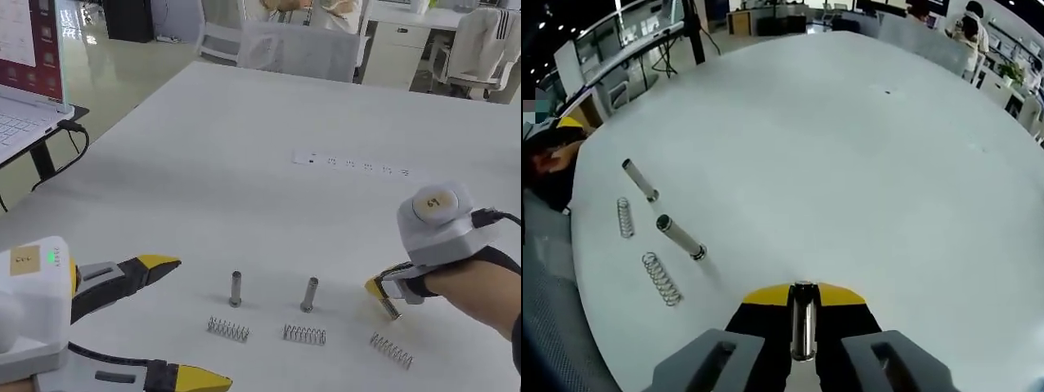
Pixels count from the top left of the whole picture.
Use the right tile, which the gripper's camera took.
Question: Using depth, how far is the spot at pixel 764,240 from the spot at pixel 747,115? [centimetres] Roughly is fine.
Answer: 19 centimetres.

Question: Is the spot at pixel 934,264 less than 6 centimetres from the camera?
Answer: Nope.

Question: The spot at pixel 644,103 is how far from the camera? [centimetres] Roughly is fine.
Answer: 37 centimetres.

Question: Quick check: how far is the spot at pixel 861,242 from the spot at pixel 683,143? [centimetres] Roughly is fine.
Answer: 25 centimetres.

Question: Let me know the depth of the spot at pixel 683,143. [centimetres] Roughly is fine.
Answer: 25 centimetres.

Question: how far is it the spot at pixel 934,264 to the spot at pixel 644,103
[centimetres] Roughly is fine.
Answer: 61 centimetres.

